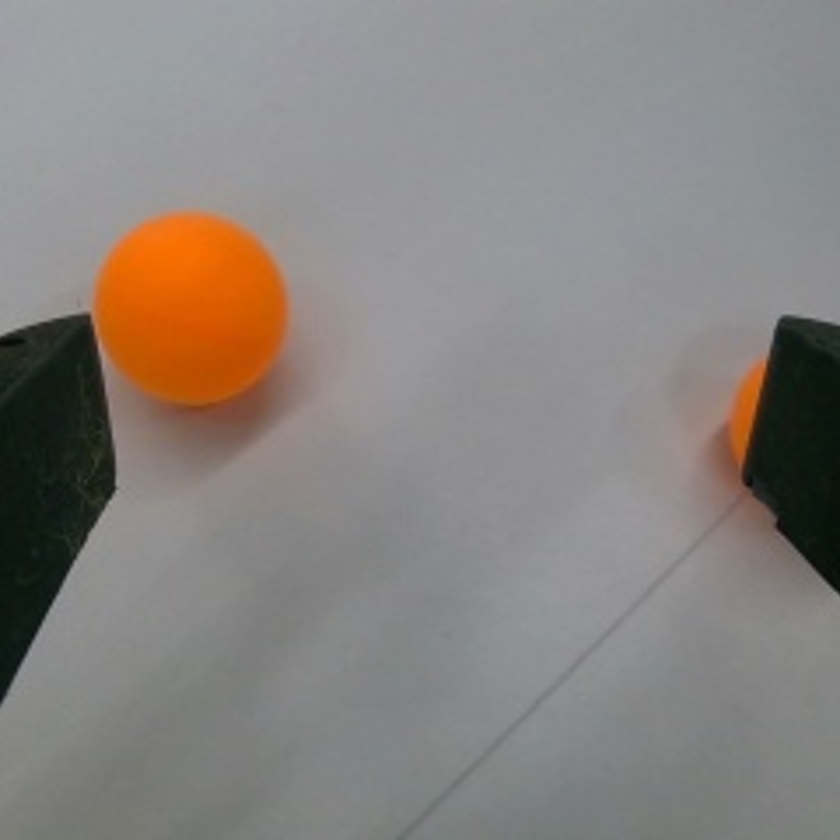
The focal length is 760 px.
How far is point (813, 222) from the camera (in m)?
0.21
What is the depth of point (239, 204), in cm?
19.9
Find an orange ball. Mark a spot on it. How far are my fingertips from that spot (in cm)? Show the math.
Where the fingertips would meet: at (414, 387), depth ≈ 10.8 cm
Orange ball: at (187, 295), depth ≈ 14.6 cm
Ahead = object depth − fingertip depth = 14.6 − 10.8 = 3.8 cm
Right of the fingertips ≈ -4.2 cm
Down from the fingertips ≈ -1.9 cm
Straight-line distance = √(ahead² + right² + down²) = √(3.8² + (-4.2)² + (-1.9)²) = 6.0 cm
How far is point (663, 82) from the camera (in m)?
0.23
